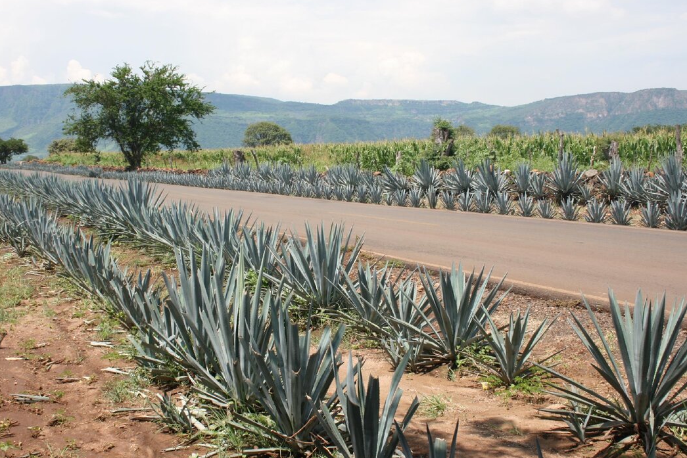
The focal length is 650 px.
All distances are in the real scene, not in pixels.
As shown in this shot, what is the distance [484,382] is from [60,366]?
3.46 m

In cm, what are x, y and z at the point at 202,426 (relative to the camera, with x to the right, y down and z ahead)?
(-84, 117, 383)

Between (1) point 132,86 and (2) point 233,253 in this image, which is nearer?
(2) point 233,253

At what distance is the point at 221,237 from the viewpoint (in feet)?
26.4

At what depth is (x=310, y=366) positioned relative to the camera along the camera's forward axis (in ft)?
11.3

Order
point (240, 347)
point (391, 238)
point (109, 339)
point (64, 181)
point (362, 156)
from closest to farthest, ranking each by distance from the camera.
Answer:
point (240, 347) < point (109, 339) < point (391, 238) < point (64, 181) < point (362, 156)

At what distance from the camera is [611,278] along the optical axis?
25.3 feet

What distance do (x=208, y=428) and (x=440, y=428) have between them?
53.3 inches

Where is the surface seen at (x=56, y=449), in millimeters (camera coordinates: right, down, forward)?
(-1653, 1271, 3724)

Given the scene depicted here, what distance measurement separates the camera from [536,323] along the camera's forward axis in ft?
19.7

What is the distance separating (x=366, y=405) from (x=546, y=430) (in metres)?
1.41

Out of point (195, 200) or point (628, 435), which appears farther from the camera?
point (195, 200)

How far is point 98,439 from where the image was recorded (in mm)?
3895

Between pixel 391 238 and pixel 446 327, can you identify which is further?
pixel 391 238

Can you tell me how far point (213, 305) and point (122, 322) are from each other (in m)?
2.08

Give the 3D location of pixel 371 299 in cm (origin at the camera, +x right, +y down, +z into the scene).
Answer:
(24, 62, 569)

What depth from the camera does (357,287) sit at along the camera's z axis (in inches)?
265

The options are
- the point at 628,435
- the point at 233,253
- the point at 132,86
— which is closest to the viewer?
the point at 628,435

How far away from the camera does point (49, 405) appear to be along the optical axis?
451 centimetres

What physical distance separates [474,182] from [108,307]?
13.9m

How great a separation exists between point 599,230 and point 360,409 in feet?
35.2

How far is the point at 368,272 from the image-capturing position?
228 inches

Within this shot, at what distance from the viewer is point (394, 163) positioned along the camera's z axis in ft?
100
